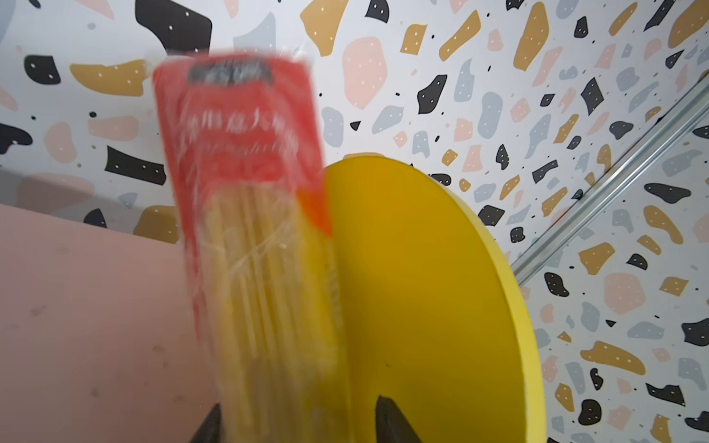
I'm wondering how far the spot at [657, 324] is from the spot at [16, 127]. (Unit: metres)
0.802 m.
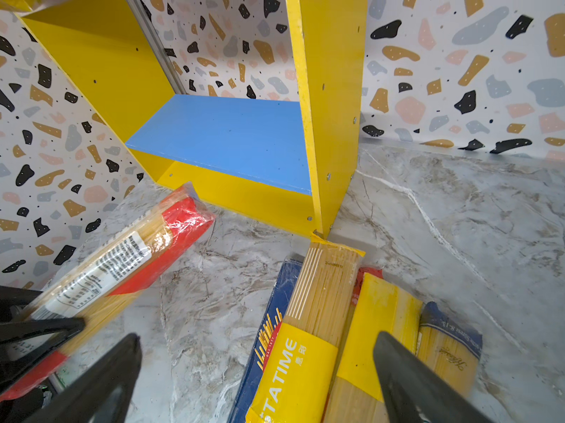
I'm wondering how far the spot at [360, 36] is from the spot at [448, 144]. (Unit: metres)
0.346 m.
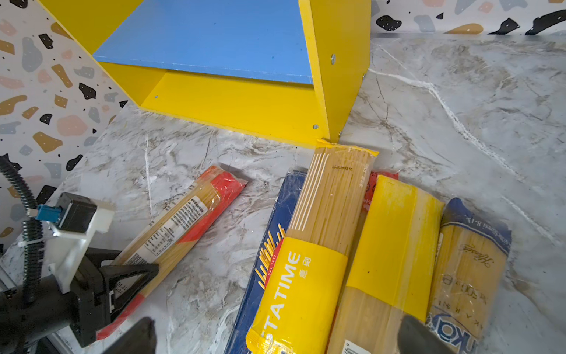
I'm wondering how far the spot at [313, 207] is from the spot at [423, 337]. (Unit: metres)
0.230 m.
